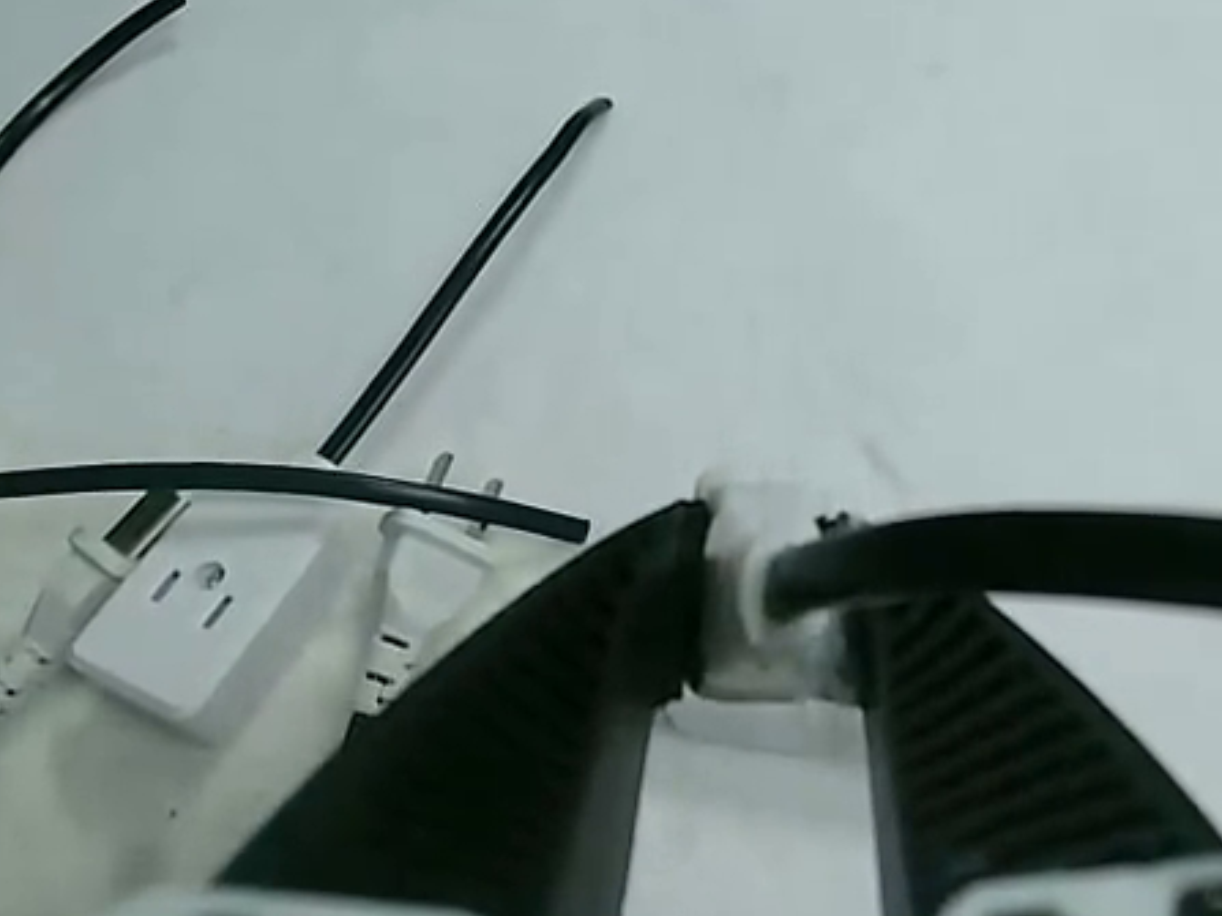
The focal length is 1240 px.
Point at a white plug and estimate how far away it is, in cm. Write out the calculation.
Location: (231, 597)
Opposite edges: (155, 549), (293, 660)
Apparent size = √((293 − 155)² + (660 − 549)²) = 177 px
Actual size ≈ 3.3 cm
Depth = focal length × actual size / apparent size = 1240 × 3.3 / 177 = 23.1 cm
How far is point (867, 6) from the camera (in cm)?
33.7
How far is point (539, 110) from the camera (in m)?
0.32
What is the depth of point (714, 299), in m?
0.29
